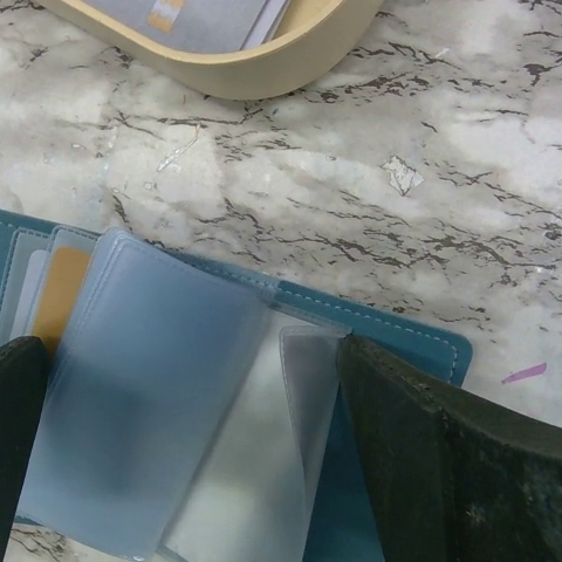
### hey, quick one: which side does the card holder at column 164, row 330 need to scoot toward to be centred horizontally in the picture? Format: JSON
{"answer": "right"}

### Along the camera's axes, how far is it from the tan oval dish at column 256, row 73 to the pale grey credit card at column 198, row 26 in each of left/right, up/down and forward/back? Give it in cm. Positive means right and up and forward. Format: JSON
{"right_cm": -1.5, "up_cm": 2.4, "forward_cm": 2.3}

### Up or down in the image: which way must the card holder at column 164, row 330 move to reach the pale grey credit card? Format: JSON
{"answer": "up"}

